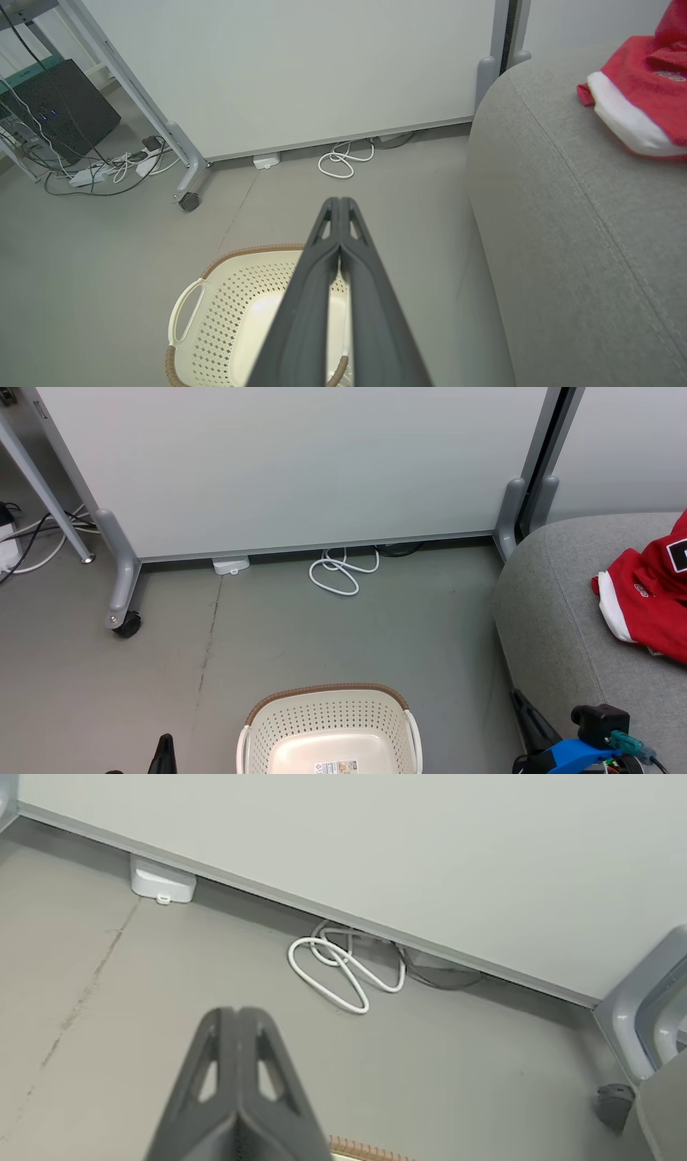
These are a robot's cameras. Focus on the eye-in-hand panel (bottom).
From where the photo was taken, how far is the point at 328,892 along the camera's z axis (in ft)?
2.737

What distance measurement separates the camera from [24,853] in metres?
0.774

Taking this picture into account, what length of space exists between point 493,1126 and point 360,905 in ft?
1.132

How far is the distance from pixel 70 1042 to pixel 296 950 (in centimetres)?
37.8

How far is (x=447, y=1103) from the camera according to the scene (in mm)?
765

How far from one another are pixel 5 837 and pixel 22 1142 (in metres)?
0.504

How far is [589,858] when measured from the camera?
805 mm

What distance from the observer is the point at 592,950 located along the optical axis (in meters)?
0.901

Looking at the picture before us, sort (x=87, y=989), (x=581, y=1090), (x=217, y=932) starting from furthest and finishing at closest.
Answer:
(x=581, y=1090), (x=217, y=932), (x=87, y=989)

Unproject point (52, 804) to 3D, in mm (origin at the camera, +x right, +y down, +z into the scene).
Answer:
(-393, -224, 738)

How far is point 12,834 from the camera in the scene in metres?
0.794

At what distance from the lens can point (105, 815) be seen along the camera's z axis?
0.751 metres

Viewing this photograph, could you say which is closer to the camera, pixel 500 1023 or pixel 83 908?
pixel 83 908

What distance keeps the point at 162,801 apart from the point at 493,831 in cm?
42.8

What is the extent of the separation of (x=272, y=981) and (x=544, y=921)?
1.289 feet

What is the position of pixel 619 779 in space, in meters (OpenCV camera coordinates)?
(0.321, -0.222, 0.739)

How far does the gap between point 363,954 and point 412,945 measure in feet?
0.266

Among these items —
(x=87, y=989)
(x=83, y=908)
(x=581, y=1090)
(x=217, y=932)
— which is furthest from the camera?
(x=581, y=1090)

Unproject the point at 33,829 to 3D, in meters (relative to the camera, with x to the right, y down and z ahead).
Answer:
(-0.470, -0.211, 0.820)

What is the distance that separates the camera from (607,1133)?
0.855 meters

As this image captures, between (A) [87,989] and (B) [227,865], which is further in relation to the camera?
(B) [227,865]

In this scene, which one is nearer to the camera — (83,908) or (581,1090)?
(83,908)

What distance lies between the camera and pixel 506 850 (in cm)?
79.6
